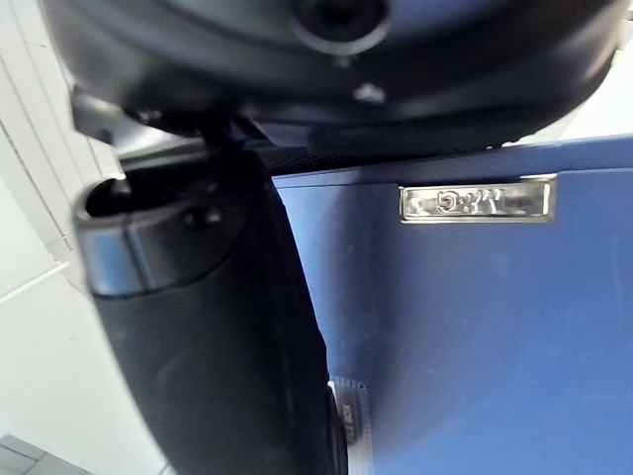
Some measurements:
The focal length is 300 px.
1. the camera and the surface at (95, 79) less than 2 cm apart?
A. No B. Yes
A
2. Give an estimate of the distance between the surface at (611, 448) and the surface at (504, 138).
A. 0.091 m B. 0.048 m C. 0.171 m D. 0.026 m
A
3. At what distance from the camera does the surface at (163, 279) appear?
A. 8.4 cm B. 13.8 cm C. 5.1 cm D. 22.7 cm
C
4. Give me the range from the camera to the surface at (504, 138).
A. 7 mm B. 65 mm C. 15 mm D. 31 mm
B
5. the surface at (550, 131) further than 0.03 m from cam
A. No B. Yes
B
